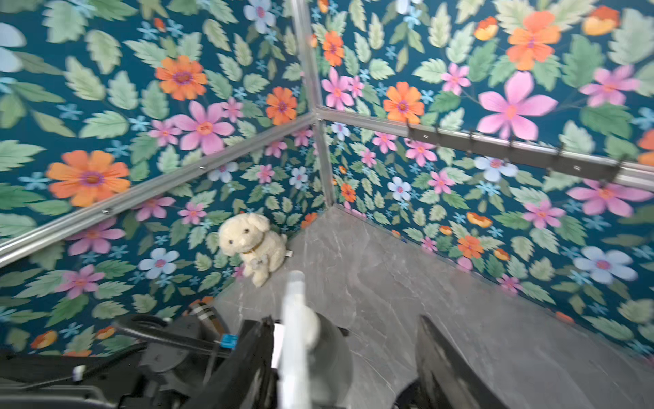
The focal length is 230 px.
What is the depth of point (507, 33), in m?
0.422
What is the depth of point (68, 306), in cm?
52.9
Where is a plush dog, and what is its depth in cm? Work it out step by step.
Position in the image: (246, 236)
Edges: (227, 219), (278, 267)
Apparent size = √((278 - 227)² + (267 - 219)²) = 70 px
Actual size ≈ 23.0 cm
Distance = focal length · actual size / apparent size = 230 · 23.0 / 70 = 75.6 cm
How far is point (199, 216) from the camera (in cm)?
68.4
